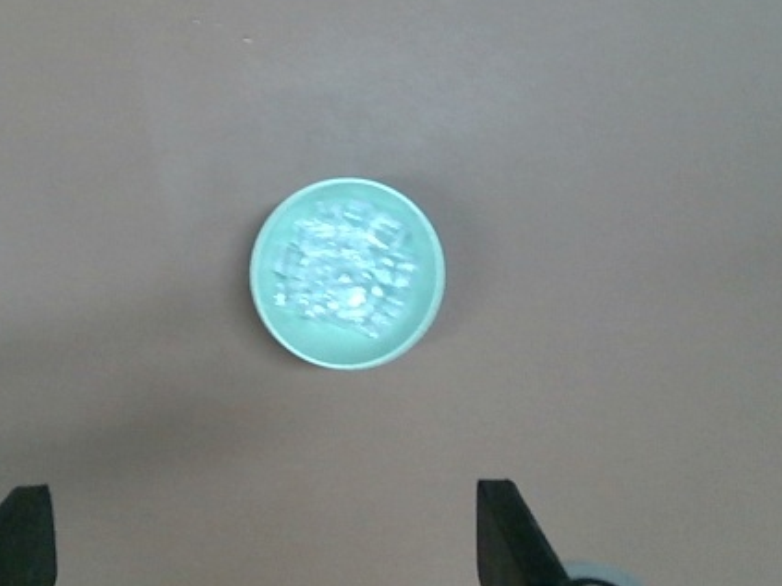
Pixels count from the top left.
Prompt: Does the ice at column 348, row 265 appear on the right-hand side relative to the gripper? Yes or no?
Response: Yes.

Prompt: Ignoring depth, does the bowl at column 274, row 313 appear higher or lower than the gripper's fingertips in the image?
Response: The bowl at column 274, row 313 is higher in the image.

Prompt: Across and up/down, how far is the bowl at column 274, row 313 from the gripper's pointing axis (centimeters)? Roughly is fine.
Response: You'd move 1 centimeter to the left and 4 centimeters down.

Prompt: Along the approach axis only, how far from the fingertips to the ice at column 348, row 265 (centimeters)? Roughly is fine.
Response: Something like 37 centimeters.

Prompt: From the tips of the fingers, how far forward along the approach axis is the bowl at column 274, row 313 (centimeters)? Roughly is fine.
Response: It's 35 centimeters.

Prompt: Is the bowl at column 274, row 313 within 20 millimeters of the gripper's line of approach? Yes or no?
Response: No.

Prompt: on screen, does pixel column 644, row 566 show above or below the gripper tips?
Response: Pixel column 644, row 566 appears below the gripper tips in the frame.

